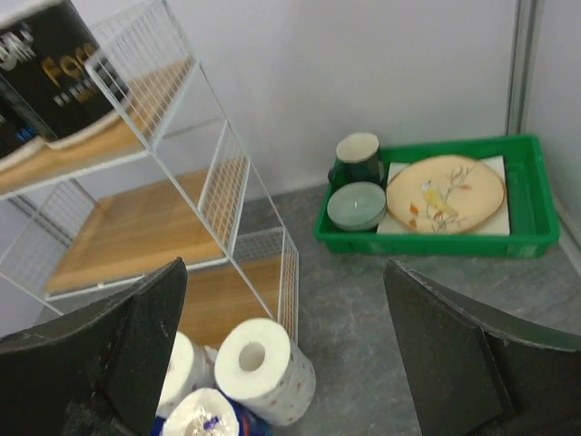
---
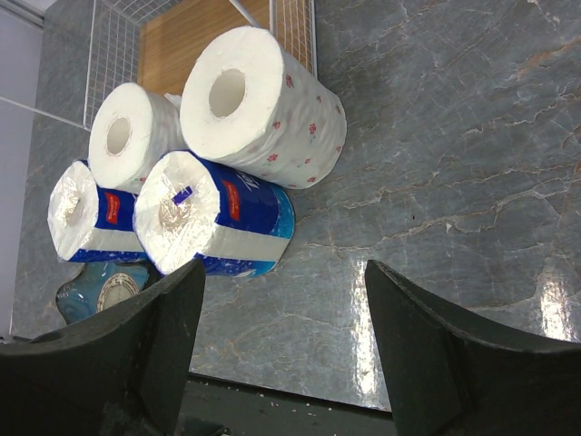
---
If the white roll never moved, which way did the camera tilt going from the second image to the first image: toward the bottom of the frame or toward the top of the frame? toward the top of the frame
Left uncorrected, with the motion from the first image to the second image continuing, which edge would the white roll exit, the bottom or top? top
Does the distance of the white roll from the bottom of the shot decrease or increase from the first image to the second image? increase
